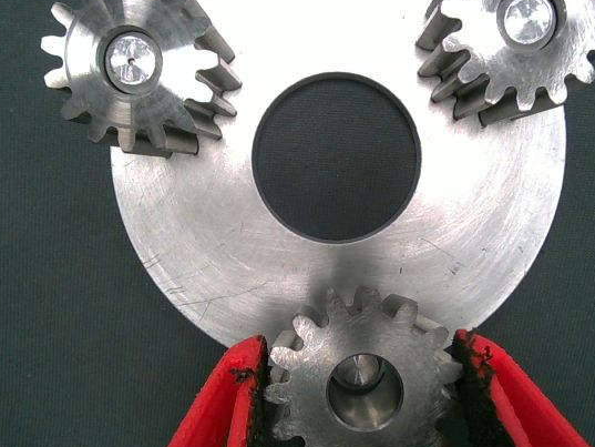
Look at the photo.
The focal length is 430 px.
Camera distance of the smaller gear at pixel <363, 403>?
0.089 meters.
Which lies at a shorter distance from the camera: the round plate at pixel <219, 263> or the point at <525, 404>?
The point at <525, 404>.
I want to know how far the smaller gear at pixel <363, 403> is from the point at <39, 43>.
0.142 meters.
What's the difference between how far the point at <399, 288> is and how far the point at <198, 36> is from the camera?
0.030 meters.
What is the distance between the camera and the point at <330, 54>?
0.124 meters.
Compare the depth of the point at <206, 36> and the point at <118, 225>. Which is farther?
The point at <118, 225>.
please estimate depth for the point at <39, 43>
0.138 meters.
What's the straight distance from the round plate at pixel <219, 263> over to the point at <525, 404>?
0.092 meters.
